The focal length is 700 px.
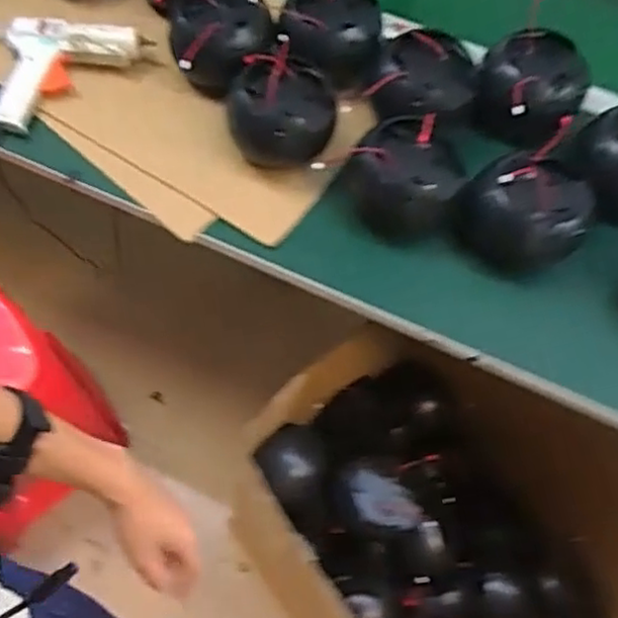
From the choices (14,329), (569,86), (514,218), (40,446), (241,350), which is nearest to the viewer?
(40,446)

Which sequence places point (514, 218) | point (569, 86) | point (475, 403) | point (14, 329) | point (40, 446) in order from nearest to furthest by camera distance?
point (40, 446) → point (514, 218) → point (569, 86) → point (14, 329) → point (475, 403)

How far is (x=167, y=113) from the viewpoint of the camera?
84.9cm

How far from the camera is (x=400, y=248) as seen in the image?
843mm

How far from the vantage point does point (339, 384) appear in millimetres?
1120

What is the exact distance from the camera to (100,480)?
556mm

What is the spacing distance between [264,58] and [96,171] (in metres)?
0.240

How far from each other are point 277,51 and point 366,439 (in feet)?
1.949

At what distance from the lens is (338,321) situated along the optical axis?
127.3cm

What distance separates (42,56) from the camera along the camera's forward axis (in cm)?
86.8

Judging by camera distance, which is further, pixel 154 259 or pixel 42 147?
pixel 154 259

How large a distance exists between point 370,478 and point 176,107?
0.596 meters

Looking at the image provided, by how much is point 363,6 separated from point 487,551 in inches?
35.46

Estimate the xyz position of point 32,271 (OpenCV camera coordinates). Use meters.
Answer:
(-0.543, -0.074, 1.330)

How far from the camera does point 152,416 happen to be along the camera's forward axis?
1450 millimetres

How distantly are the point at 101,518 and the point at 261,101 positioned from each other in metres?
0.943

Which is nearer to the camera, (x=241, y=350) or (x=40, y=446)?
(x=40, y=446)

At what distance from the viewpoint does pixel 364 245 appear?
840 millimetres

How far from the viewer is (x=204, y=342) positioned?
53.95 inches

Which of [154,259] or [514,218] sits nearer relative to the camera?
[514,218]

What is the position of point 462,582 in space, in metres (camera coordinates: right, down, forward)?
(0.246, 0.441, 1.150)

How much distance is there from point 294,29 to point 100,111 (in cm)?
25.8

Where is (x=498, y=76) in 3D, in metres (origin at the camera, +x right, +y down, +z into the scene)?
(0.229, -0.285, 0.889)
